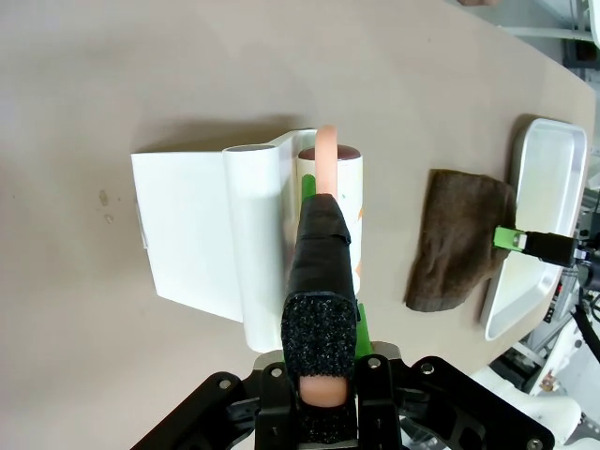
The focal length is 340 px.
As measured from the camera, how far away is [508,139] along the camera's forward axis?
1.233ft

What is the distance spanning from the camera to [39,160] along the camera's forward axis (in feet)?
0.527

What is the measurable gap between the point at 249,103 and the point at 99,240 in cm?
13.8

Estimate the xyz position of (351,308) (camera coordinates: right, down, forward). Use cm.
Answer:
(1.2, 1.8, 8.8)

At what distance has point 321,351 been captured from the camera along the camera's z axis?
0.091 m

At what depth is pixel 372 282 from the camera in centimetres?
33.8

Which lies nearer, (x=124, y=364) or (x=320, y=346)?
(x=320, y=346)

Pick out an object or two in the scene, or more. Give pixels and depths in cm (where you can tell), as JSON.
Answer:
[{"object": "holder", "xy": [192, 239], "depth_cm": 18.9}, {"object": "roller", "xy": [339, 192]}]

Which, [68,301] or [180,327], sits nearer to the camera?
[68,301]

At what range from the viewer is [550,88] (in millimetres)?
397

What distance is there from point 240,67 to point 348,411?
208 millimetres

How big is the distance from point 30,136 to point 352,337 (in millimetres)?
214

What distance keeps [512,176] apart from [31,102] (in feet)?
1.674

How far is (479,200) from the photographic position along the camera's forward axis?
1.166ft

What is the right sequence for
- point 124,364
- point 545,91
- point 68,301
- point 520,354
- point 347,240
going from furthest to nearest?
point 520,354 → point 545,91 → point 124,364 → point 68,301 → point 347,240

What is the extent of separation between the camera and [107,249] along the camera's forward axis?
0.669ft

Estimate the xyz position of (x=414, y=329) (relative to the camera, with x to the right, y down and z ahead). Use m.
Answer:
(0.139, 0.112, 0.413)

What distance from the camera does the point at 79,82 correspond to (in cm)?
15.6
